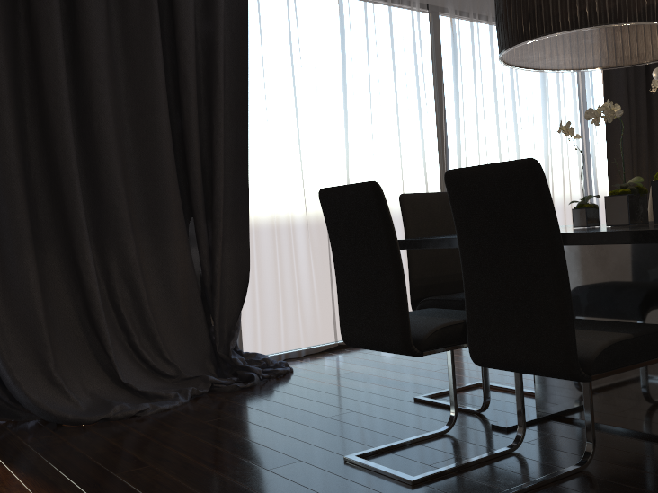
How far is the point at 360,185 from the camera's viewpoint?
2533 millimetres

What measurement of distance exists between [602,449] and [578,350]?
83 cm

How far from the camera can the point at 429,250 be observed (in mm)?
3681

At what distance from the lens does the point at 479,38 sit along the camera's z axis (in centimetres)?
625

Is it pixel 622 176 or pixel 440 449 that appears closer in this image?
pixel 440 449

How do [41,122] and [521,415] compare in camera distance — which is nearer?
[521,415]

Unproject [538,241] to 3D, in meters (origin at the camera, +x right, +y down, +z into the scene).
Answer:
(0.52, -0.01, 1.92)

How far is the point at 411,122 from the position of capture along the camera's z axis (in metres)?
5.85

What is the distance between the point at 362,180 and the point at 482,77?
1576 millimetres

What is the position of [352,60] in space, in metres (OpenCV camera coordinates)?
(0.17, -1.31, 5.57)

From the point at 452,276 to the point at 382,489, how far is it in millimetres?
1455

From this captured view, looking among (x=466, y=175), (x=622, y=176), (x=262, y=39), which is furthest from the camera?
(x=622, y=176)

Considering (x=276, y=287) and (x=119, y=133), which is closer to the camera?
(x=119, y=133)

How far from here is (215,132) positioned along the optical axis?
467cm

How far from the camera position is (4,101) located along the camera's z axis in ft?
13.0

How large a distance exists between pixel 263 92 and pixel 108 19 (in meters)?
1.03

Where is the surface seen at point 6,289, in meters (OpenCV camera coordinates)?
(-1.47, 0.20, 3.95)

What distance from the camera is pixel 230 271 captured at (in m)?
4.80

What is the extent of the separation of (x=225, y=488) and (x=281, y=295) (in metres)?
2.52

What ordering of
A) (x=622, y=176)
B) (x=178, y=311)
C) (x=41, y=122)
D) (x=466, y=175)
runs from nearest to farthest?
(x=466, y=175)
(x=41, y=122)
(x=178, y=311)
(x=622, y=176)

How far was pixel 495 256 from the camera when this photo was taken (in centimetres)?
206

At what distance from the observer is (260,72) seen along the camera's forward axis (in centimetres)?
503

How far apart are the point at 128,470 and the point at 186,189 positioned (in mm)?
2059
